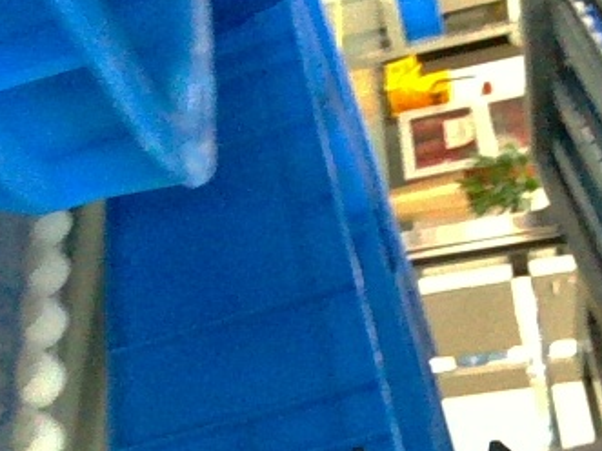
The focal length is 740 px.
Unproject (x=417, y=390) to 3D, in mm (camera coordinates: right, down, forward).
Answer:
(104, 147, 639)

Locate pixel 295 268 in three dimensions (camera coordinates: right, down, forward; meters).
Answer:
(-0.003, 0.026, 0.438)

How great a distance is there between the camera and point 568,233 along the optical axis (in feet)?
4.091

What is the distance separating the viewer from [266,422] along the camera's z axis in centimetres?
37.9

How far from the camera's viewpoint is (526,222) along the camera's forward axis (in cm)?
130.7

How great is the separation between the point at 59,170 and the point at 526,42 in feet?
3.609

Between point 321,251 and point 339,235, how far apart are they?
1.5 centimetres

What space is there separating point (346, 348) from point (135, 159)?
272mm

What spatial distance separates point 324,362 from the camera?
0.391m

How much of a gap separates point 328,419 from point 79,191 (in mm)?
262

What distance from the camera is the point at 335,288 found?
0.421 meters

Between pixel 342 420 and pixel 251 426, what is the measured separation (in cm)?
4.9

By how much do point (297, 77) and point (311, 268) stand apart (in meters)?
0.158

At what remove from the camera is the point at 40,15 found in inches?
4.34

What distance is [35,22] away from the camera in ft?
0.364

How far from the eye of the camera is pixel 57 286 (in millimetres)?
433

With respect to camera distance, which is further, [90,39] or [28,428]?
[28,428]

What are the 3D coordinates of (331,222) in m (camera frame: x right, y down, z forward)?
(0.019, -0.001, 0.449)

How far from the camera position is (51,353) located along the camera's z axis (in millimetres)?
409
